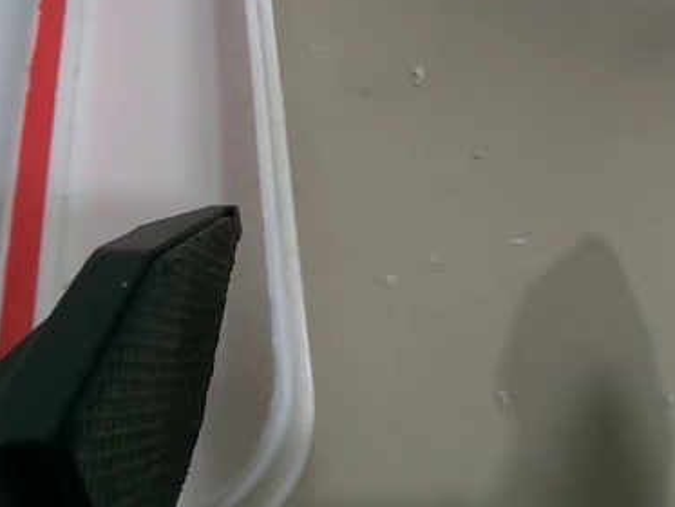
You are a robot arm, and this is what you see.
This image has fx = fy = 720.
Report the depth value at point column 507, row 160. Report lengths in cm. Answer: 12.6 centimetres.
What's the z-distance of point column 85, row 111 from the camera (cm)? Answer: 14.0 centimetres.
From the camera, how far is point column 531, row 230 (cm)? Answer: 11.9 centimetres.
